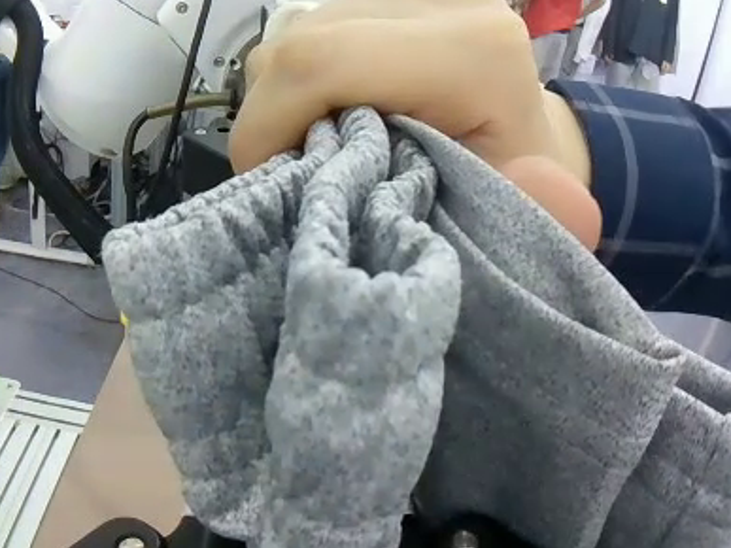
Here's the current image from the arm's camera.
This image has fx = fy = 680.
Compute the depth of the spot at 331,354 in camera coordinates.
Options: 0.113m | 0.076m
0.076m
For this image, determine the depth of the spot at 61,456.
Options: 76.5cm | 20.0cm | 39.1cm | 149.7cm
76.5cm
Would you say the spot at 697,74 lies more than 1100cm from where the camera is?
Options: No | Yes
No
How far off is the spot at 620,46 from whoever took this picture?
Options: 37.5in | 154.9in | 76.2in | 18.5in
154.9in
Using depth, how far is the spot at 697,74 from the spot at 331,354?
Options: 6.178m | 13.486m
6.178m
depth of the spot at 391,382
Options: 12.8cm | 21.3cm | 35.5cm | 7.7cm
7.7cm
